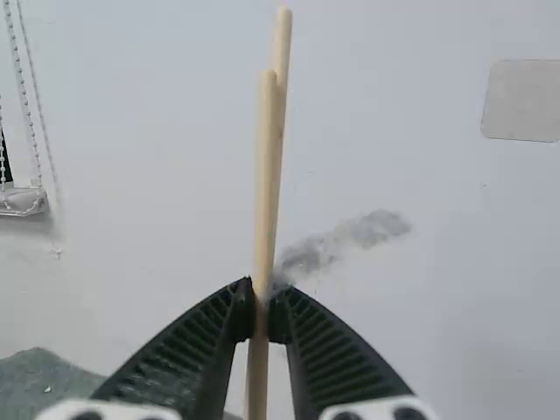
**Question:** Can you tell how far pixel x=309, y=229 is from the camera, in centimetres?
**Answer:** 37.6 centimetres

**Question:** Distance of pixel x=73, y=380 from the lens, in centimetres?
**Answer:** 54.9 centimetres

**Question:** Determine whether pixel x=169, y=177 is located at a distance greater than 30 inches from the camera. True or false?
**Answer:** false

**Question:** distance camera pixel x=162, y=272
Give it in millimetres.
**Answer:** 458 millimetres

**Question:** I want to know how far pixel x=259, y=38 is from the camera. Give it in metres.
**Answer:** 0.337 metres

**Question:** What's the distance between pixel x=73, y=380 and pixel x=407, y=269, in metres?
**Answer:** 0.477 metres

